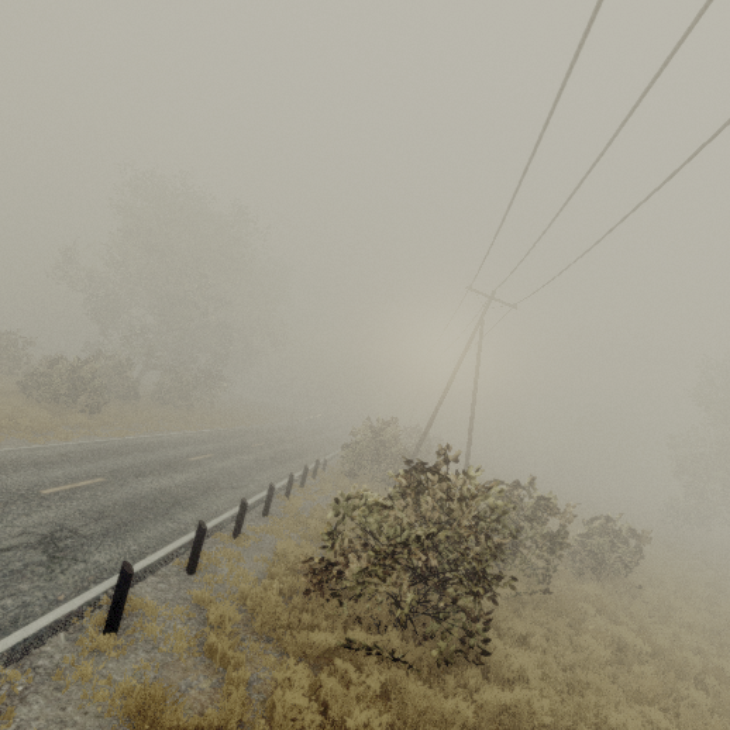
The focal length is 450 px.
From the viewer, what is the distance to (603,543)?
53.1ft

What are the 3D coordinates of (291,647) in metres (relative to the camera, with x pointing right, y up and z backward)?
(-1.22, -4.60, -7.21)

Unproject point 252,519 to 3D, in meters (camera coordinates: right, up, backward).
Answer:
(-3.43, -4.68, -13.44)

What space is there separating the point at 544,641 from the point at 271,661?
21.1 feet

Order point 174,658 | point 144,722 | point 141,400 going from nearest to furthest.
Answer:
point 144,722
point 174,658
point 141,400

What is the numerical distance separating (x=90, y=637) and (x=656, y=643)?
39.9 feet

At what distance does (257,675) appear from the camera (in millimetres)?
6546

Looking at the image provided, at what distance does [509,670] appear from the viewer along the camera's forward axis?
8079mm

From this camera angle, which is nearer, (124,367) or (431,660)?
(431,660)

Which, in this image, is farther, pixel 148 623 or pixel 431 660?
pixel 431 660

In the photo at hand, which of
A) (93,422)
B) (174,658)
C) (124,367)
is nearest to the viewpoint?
(174,658)

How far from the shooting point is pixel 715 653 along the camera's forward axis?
1203cm

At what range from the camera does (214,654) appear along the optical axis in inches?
259

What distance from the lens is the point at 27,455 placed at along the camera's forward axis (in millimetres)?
13111

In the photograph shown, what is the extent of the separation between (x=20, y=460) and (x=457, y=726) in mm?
12983

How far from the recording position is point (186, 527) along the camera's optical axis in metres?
11.0

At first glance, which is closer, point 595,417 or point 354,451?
point 354,451

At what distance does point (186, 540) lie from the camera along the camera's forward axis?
33.7ft

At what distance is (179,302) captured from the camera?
3281 centimetres

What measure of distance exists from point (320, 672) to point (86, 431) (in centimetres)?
1622
